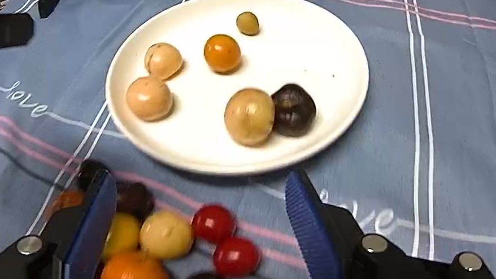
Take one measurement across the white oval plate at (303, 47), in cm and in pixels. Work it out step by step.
Real size ≈ 24.9 cm
Opposite edges: (105, 83), (368, 83)
Apparent size = 368 - 105 = 263 px
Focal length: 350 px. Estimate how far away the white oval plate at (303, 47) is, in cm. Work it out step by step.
Distance from the camera = focal length × real size / apparent size = 350 × 24.9 / 263 = 33.1 cm
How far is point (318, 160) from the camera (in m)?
0.27
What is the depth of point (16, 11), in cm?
54.8
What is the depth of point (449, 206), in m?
0.21
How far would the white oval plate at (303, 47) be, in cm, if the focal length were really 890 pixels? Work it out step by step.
Distance from the camera = focal length × real size / apparent size = 890 × 24.9 / 263 = 84.3 cm
